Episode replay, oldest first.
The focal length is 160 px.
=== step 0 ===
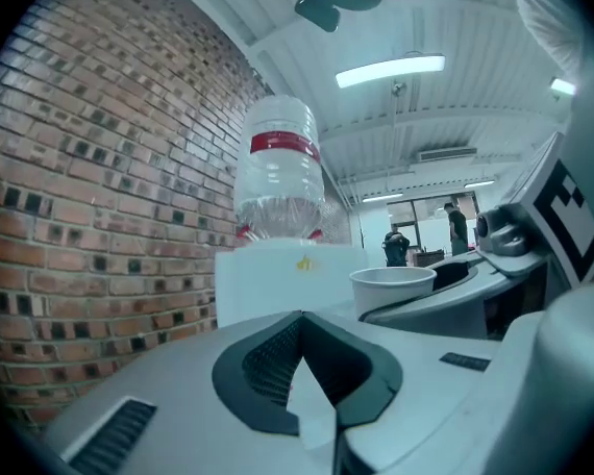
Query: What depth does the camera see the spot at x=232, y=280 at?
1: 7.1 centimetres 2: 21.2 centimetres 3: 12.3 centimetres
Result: 2
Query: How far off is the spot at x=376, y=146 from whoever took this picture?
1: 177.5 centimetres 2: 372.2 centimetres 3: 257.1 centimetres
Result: 3
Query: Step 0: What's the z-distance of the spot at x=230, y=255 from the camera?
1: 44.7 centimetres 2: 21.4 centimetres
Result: 2
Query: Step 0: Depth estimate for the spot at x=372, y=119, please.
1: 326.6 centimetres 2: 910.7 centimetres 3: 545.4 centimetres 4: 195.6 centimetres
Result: 4
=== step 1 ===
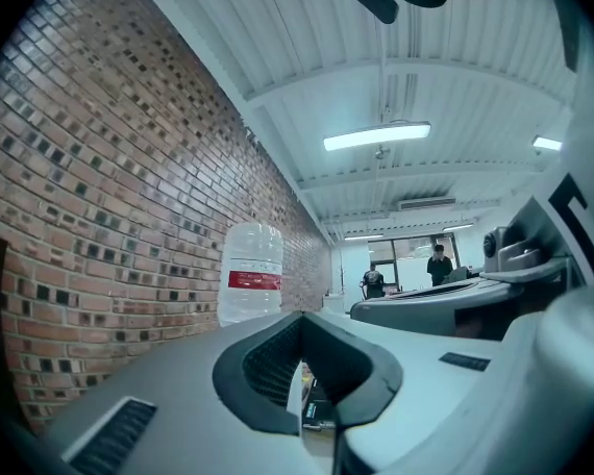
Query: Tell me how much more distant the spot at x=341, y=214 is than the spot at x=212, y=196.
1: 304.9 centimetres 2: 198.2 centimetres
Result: 1
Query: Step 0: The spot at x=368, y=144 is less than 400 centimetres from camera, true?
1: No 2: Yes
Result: 2
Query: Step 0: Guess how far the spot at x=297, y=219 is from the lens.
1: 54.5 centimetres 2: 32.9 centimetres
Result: 2
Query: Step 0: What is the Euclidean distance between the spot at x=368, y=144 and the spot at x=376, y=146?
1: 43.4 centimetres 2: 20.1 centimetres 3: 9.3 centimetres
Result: 2
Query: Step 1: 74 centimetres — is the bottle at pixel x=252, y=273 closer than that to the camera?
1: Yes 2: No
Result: 1
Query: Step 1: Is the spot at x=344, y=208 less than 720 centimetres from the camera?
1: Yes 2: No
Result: 1
